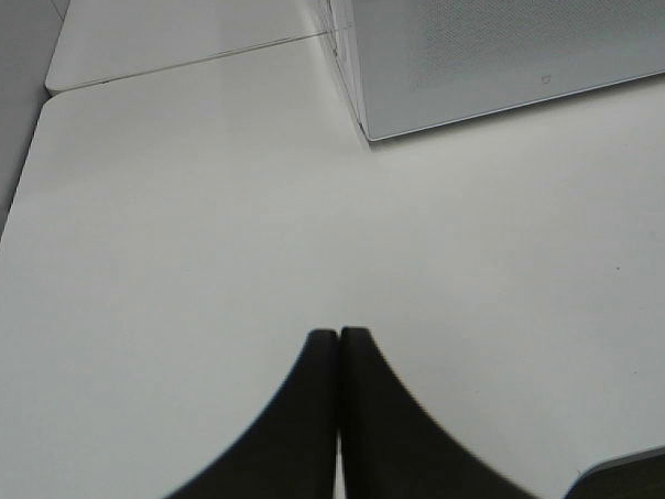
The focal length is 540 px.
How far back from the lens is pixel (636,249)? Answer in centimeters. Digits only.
42.6
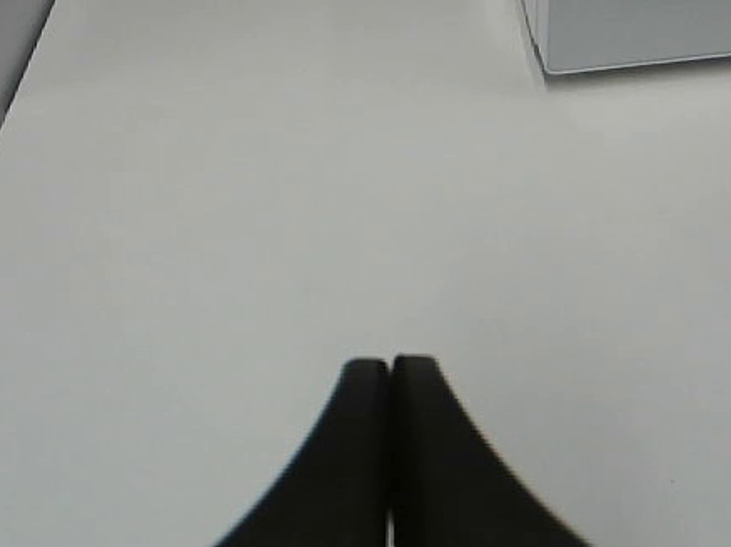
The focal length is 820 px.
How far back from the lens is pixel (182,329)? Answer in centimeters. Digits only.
46.0
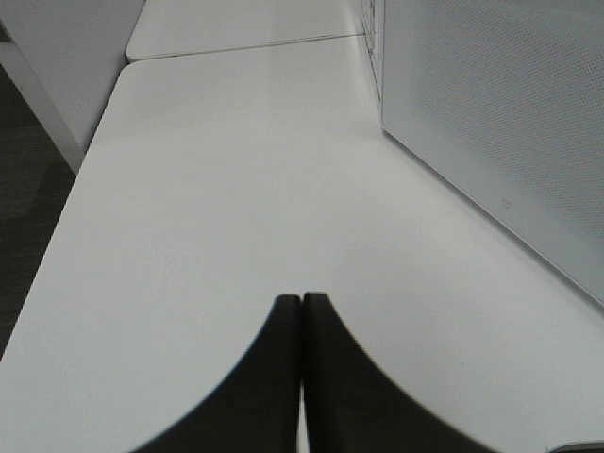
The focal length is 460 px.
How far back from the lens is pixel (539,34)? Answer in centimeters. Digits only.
31.4
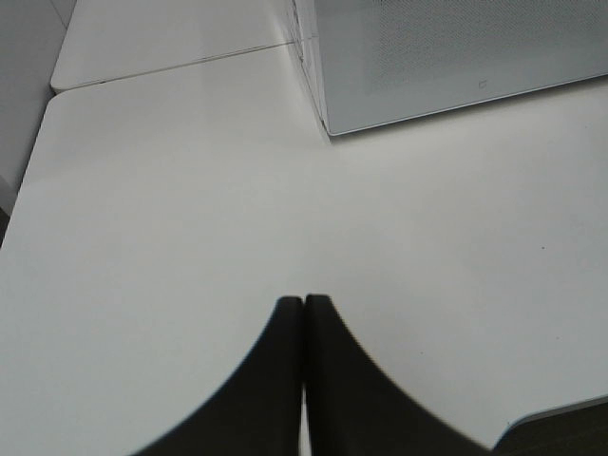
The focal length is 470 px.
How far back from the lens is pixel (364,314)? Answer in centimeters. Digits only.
39.6
